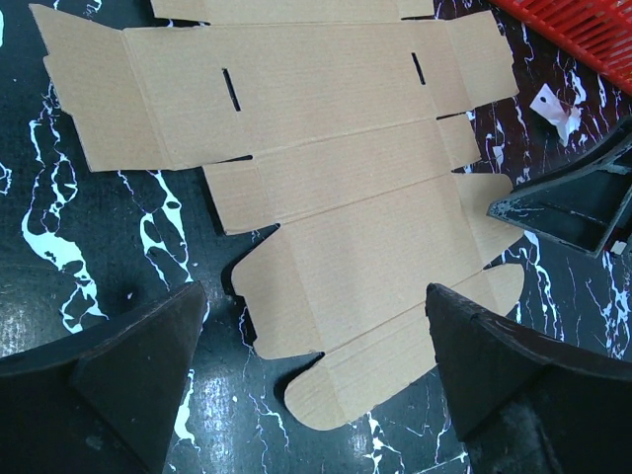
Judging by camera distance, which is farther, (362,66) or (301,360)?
(362,66)

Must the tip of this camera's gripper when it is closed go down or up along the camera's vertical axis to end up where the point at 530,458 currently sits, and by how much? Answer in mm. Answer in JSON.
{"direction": "down", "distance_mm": 25}

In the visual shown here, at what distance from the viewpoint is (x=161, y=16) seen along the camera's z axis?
0.238 m

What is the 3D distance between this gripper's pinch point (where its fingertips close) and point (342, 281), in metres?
0.124

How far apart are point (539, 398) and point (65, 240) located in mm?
219

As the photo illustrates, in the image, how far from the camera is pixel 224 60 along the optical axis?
25.5cm

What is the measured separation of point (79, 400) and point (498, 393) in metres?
0.089

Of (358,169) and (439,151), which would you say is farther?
(439,151)

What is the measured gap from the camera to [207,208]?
0.237 metres

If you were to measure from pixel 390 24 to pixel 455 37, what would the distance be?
0.259 feet

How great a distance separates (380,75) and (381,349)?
0.714 ft

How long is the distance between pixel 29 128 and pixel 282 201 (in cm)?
14.5

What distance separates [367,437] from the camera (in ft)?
0.871

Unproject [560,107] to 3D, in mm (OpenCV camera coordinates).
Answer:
(272, -150, 427)

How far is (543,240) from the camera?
38.5 cm

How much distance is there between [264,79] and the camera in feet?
0.873

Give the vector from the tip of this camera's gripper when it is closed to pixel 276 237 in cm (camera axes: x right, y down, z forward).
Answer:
(-2.5, -2.1, 10.4)

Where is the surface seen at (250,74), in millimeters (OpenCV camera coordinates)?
(-46, -113, 262)

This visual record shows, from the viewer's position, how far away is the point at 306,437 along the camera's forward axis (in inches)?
9.67

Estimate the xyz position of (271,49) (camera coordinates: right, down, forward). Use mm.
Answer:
(-33, -135, 272)

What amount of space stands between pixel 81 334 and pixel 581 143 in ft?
1.712

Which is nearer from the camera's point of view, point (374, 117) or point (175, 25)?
point (175, 25)

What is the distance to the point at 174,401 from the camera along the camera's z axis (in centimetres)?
12.1

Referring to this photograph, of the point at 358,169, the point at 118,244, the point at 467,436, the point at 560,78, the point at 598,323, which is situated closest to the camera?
the point at 467,436

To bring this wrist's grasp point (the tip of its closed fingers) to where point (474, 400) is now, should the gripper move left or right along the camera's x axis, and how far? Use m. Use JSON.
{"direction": "right", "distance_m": 0.044}

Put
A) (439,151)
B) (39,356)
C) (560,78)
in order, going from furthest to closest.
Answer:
1. (560,78)
2. (439,151)
3. (39,356)

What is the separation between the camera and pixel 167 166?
0.229 m
